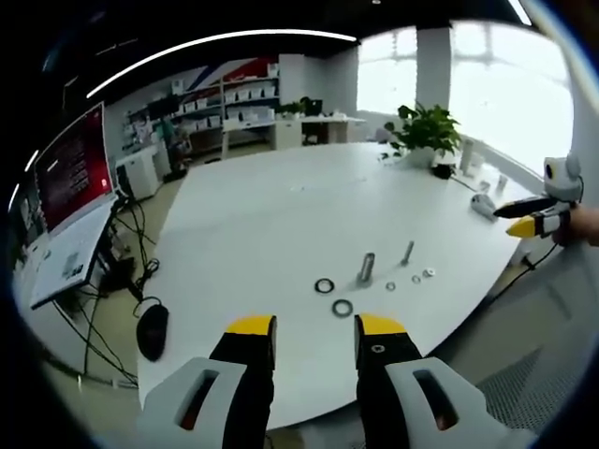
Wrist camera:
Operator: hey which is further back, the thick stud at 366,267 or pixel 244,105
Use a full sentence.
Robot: For the thick stud at 366,267 versus pixel 244,105, the deeper object is pixel 244,105.
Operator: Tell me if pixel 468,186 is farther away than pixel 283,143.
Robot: No
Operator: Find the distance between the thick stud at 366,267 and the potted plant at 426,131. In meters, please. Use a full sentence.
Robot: The segment joining the thick stud at 366,267 and the potted plant at 426,131 has a length of 0.841 m.
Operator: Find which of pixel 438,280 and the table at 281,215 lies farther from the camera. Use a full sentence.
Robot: Of pixel 438,280 and the table at 281,215, the more remote from the camera is the table at 281,215.
